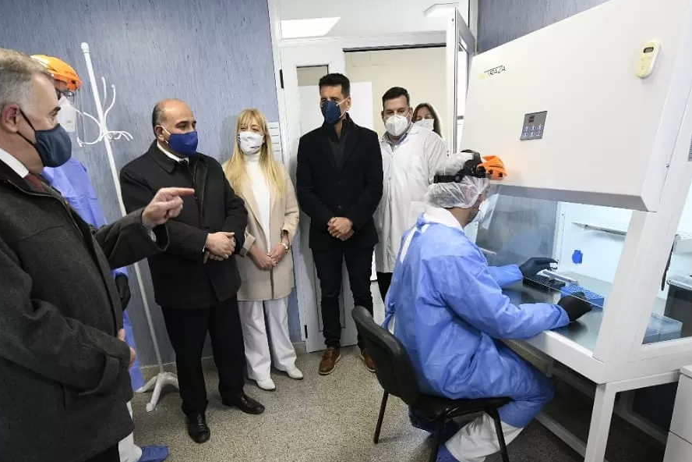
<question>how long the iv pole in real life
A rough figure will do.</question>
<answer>212 cm</answer>
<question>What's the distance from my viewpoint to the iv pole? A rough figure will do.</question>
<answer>307 cm</answer>
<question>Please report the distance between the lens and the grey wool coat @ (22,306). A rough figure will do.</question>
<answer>129 cm</answer>
